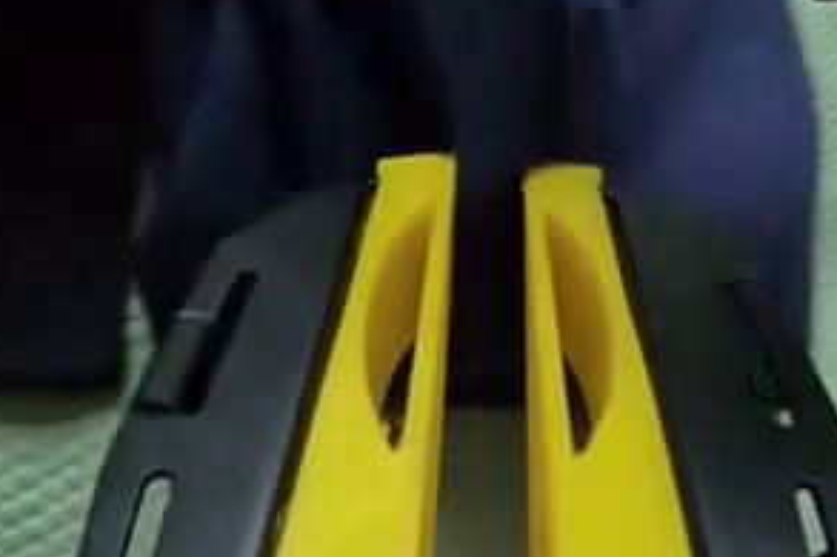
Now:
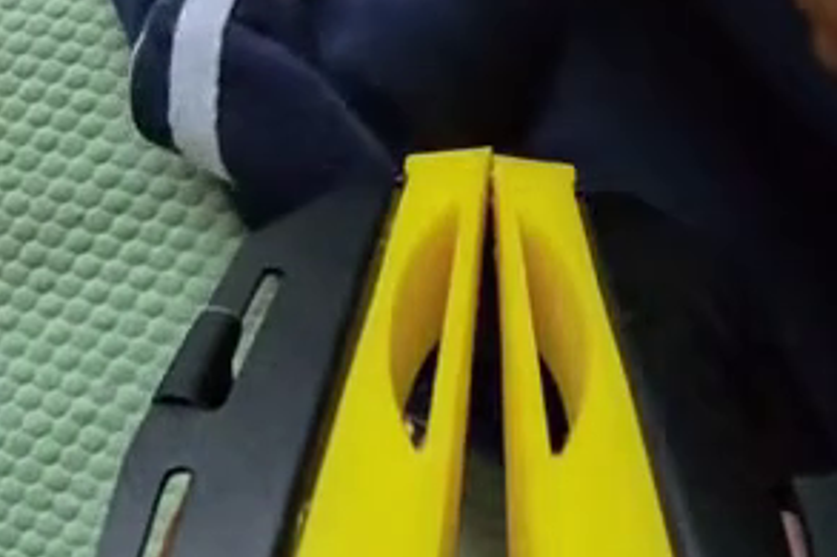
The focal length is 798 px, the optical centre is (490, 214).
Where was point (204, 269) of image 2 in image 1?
hidden
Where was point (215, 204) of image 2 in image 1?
hidden
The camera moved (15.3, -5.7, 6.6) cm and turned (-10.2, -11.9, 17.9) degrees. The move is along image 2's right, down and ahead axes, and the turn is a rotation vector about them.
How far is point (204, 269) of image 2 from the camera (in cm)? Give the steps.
Match in image 1: hidden, so can't triangulate
Depth by eye ≈ 21.4 cm
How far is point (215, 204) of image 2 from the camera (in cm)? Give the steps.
Match in image 1: hidden, so can't triangulate
Depth by eye ≈ 21.7 cm
